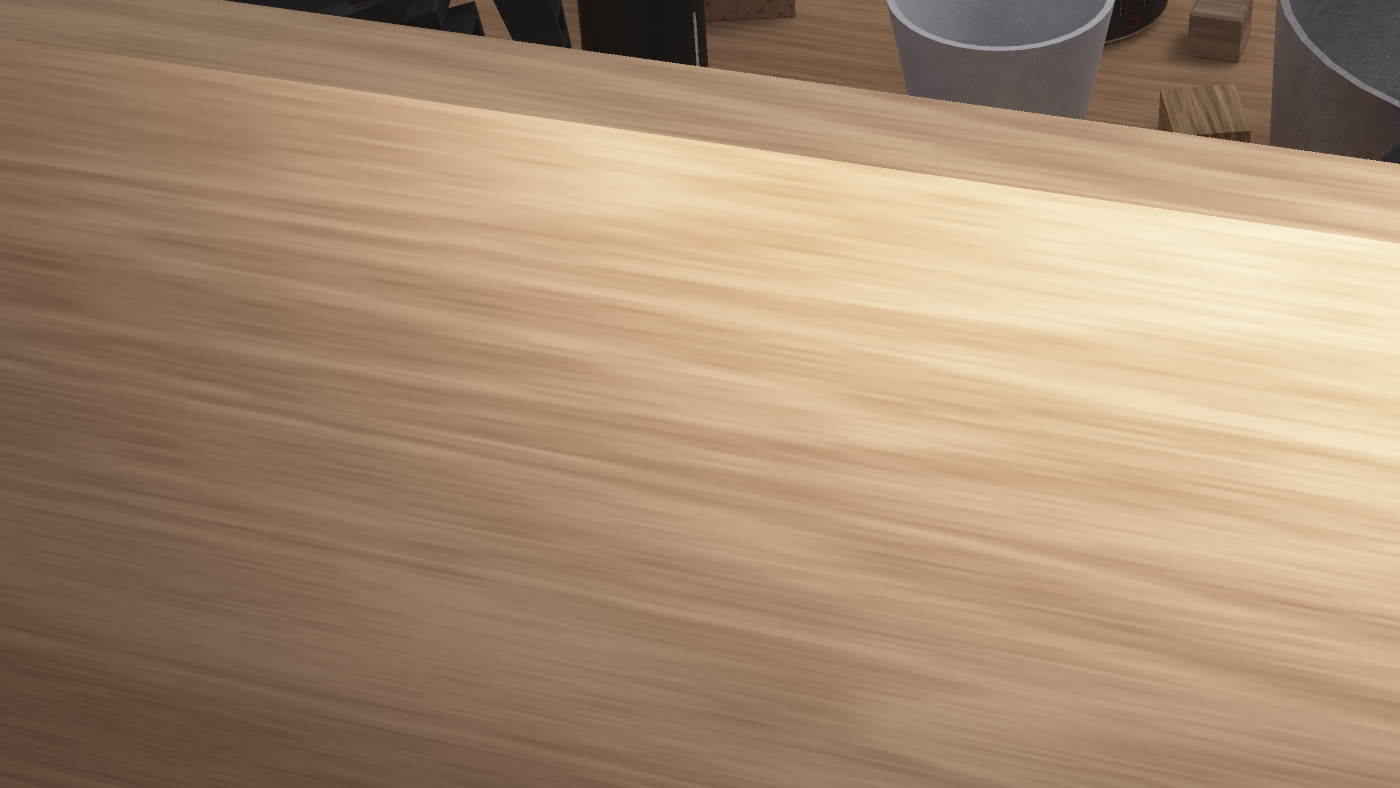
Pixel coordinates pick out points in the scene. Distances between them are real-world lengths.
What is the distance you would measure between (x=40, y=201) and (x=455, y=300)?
0.256ft

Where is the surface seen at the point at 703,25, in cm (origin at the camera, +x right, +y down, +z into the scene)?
(0.1, -15.5, 121.6)

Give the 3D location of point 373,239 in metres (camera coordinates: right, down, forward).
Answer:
(-0.054, -0.026, 0.483)

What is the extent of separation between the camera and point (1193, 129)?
1.155 metres

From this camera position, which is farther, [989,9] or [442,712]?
[989,9]

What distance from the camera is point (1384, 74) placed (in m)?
1.165

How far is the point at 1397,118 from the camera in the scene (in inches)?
38.99

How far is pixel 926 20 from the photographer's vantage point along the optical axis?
117.4 centimetres

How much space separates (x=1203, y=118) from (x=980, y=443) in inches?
28.39

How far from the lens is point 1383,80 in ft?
3.826

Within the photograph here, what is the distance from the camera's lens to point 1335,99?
1.013 m

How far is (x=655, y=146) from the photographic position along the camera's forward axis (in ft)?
1.478

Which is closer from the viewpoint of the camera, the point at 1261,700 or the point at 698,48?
the point at 1261,700

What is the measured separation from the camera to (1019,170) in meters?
0.436

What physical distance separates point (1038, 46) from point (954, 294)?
2.198ft

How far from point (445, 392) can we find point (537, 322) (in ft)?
0.088

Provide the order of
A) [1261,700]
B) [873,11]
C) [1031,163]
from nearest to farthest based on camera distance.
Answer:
[1031,163]
[1261,700]
[873,11]

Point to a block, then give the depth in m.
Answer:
(1219,29), 1.214 m
